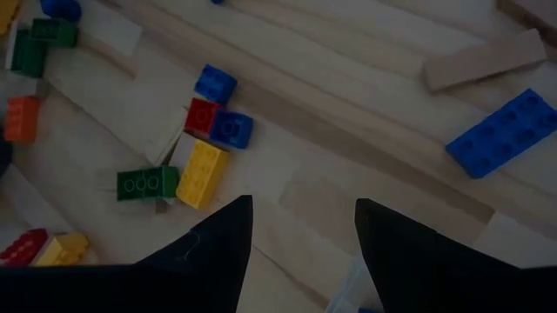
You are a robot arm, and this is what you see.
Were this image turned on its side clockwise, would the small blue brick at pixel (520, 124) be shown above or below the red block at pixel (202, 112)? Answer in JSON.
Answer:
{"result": "below"}
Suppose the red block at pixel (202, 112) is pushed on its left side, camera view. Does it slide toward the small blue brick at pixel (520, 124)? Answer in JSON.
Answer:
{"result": "yes"}
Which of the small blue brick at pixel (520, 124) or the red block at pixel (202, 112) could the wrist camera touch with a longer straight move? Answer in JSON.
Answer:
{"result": "the red block"}
